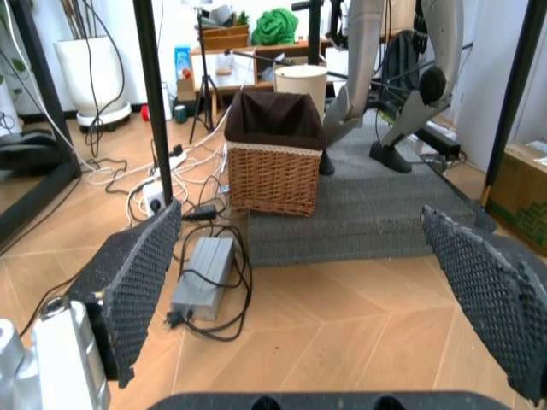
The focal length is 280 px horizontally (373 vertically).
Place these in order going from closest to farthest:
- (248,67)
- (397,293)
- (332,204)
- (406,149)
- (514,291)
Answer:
(514,291) → (397,293) → (332,204) → (406,149) → (248,67)

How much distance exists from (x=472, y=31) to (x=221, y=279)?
175.7 centimetres

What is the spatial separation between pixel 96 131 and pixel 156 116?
1656mm

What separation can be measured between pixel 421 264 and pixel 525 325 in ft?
3.199

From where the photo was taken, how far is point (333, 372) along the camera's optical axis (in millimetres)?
685

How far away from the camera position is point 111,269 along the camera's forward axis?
0.077 meters

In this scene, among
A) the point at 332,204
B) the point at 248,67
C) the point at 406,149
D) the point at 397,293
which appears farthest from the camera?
the point at 248,67

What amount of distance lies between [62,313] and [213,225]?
1.073m

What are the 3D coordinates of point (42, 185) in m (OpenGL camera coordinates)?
(-1.128, 0.063, -1.339)

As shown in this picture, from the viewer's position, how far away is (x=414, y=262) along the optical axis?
944mm

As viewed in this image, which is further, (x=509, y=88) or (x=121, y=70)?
(x=121, y=70)

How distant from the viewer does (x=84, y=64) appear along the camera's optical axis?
1.925 metres

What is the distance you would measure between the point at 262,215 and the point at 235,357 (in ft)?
1.207

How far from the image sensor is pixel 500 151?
1025mm

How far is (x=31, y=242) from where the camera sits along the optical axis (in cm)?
114.2

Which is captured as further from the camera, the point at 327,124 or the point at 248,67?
the point at 248,67

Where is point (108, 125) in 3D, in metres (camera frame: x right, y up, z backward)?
(-1.281, 0.455, -2.152)

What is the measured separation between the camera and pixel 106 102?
2087mm

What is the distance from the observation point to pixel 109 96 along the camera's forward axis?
209.2 centimetres

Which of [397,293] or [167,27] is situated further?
[167,27]

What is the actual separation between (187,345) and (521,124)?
4.829ft

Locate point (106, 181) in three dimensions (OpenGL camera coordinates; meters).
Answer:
(-0.908, 0.090, -1.502)

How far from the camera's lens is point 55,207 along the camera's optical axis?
1.340 metres
